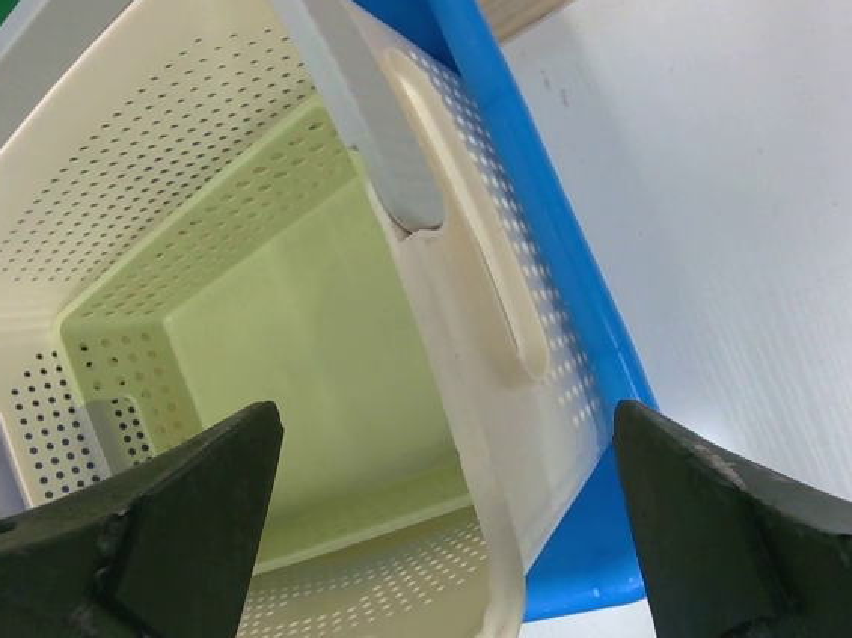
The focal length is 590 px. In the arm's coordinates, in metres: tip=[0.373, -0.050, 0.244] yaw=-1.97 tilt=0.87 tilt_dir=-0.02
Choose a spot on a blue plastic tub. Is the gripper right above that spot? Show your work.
Blue plastic tub: at (585, 570)
Spot straight below the gripper: (444, 410)
Gap right in the image ≈ 0.016 m
Gap up in the image ≈ -0.091 m
Image right, in the arm's axes = (cos(yaw), sin(yaw)) = (cos(-1.97), sin(-1.97)) = (-0.389, -0.921)
Image up, in the arm's axes = (-sin(yaw), cos(yaw)) = (0.921, -0.389)
Move = gap right × image right + gap up × image up = 0.016 × (-0.389, -0.921) + (-0.091) × (0.921, -0.389) = (-0.090, 0.021) m
Target = tip + move = (0.373, -0.050) + (-0.090, 0.021) = (0.283, -0.029) m
Distance to move = √((-0.090)² + 0.021²) = 0.092 m
Lined up (within 0.02 m)? 0.092 ≥ 0.02, so no
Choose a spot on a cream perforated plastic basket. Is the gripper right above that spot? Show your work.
Cream perforated plastic basket: at (254, 204)
Spot straight below the gripper: (444, 410)
Gap right in the image ≈ -0.204 m
Gap up in the image ≈ 0.082 m
Image right, in the arm's axes = (cos(yaw), sin(yaw)) = (cos(-1.97), sin(-1.97)) = (-0.389, -0.921)
Image up, in the arm's axes = (-sin(yaw), cos(yaw)) = (0.921, -0.389)
Move = gap right × image right + gap up × image up = -0.204 × (-0.389, -0.921) + 0.082 × (0.921, -0.389) = (0.155, 0.156) m
Target = tip + move = (0.373, -0.050) + (0.155, 0.156) = (0.528, 0.106) m
Distance to move = √(0.155² + 0.156²) = 0.220 m
Lined up (within 0.02 m)? 0.220 ≥ 0.02, so no
